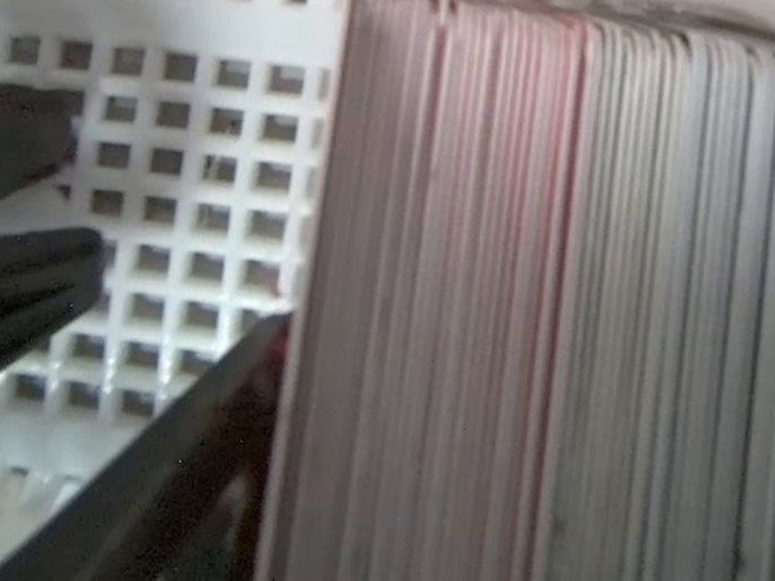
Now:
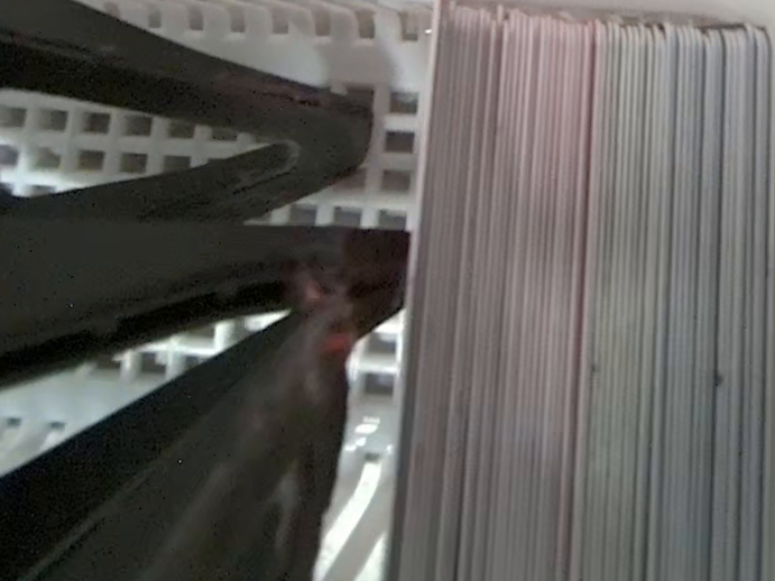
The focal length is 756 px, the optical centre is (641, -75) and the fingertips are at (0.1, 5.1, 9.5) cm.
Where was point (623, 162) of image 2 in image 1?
[616, 236]
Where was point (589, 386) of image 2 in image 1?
[549, 551]
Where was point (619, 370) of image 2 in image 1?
[594, 534]
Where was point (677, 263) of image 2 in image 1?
[689, 389]
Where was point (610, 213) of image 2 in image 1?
[594, 309]
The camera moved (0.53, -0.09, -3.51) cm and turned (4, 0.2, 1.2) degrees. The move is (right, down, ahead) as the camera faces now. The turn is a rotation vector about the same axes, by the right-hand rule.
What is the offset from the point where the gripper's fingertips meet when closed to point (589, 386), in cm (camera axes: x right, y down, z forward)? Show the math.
Match in image 1: (549, 551)
Lens distortion: small
Corrected for the turn = (549, 551) rotated by (-4, -0.2, -1.2) degrees = (555, 648)
Disparity in y = 648 − 386 = 262 px
Pixels from centre = 648 − (-75) = 723 px
Depth = (focal length × move down − pixels from centre × move ahead) ÷ disparity = (756 × (-0.09) − 723 × (-3.51)) ÷ 262 = (-68.04 − (-2537.73)) ÷ 262 = 2469.69 ÷ 262 = 9.4 cm
Right of the camera ≈ -0.7 cm
Down from the camera ≈ 5.4 cm
From the fingertips = (right, down, depth) − fingertips = (-0.7, 5.4, 9.4) − (0.1, 5.1, 9.5) = (-0.8, 0.3, -0.1) cm
Between the fingers? yes
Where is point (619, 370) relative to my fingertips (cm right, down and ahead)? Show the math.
Match in image 1: (594, 534)
Lens distortion: small
Corrected for the turn = (594, 534) rotated by (-4, -0.2, -1.2) degrees = (602, 627)
Disparity in y = 627 − 370 = 257 px
Pixels from centre = 627 − (-75) = 702 px
Depth = (focal length × move down − pixels from centre × move ahead) ÷ disparity = (756 × (-0.09) − 702 × (-3.51)) ÷ 257 = (-68.04 − (-2464.02)) ÷ 257 = 2395.98 ÷ 257 = 9.3 cm
Right of the camera ≈ -0.3 cm
Down from the camera ≈ 5.1 cm
From the fingertips = (right, down, depth) − fingertips = (-0.3, 5.1, 9.3) − (0.1, 5.1, 9.5) = (-0.4, 0.0, -0.2) cm
Between the fingers? yes
